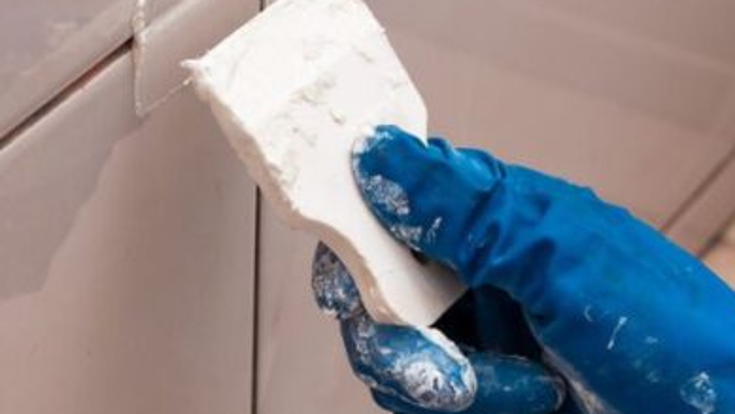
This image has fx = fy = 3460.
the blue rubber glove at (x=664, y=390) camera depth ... 100.9 cm
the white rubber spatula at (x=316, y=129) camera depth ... 101.5 cm
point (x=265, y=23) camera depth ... 102.7 cm
